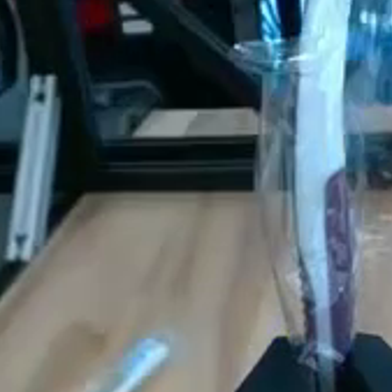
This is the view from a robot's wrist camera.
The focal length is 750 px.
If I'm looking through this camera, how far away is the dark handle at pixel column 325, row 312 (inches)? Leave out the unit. 4.1
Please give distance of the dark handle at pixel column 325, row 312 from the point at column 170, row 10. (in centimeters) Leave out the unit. 50.8
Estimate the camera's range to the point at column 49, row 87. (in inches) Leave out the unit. 24.7
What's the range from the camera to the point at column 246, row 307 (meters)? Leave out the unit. 0.485
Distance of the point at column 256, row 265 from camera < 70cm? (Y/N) Y
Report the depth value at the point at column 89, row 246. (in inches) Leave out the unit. 23.2
